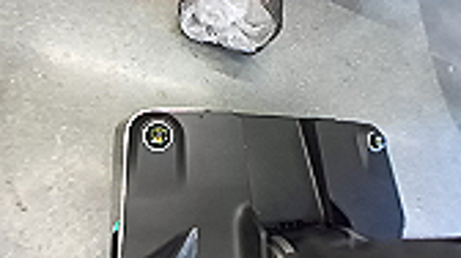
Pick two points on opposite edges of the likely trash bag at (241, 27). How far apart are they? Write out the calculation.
Actual size: about 28.8 cm
Edge pixels: (182, 27), (278, 27)
Size in the image = 278 - 182 = 96 px
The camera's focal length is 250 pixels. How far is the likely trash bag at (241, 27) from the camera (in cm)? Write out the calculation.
Depth = focal length * actual size / size in the image = 250 * 28.8 / 96 = 75.0 cm
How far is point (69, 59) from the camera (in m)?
0.693
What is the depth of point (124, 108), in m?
0.720
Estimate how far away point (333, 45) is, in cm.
108.6
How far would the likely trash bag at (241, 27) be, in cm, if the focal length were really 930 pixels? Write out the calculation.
Depth = focal length * actual size / size in the image = 930 * 28.8 / 96 = 279.0 cm
